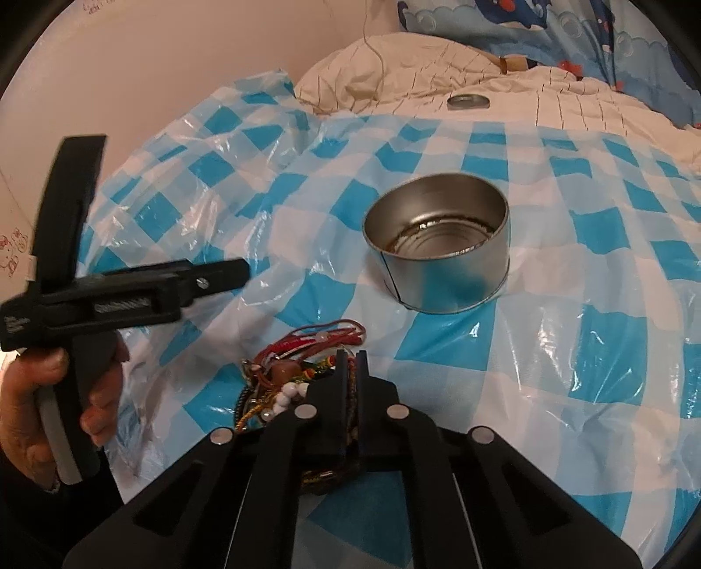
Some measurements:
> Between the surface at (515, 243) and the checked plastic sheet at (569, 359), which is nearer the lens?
the checked plastic sheet at (569, 359)
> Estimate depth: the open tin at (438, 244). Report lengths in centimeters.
20.3 cm
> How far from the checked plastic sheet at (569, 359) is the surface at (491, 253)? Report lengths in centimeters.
7.7 cm
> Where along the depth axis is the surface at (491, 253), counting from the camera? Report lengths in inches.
5.4 in
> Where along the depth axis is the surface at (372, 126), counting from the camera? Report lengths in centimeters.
35.4 cm
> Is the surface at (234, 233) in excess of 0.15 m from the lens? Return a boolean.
true
